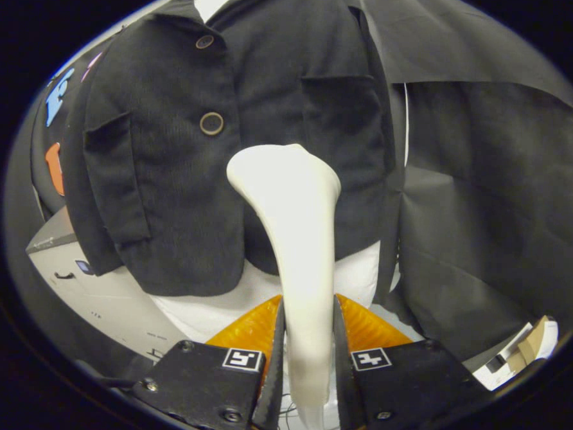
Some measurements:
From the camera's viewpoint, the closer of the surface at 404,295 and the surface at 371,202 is the surface at 371,202.
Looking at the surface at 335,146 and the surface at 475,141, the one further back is the surface at 475,141.
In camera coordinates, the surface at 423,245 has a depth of 0.697 m.
